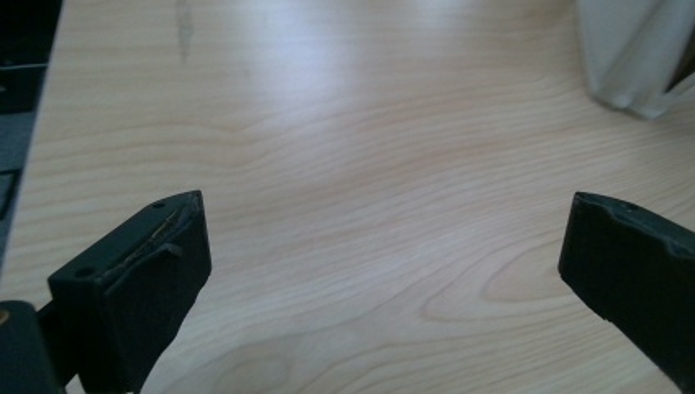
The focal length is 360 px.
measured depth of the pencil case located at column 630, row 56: 22.0 cm.
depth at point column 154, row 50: 21.8 cm.
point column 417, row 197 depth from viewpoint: 17.4 cm.
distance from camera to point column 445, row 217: 16.9 cm.
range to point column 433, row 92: 22.8 cm.
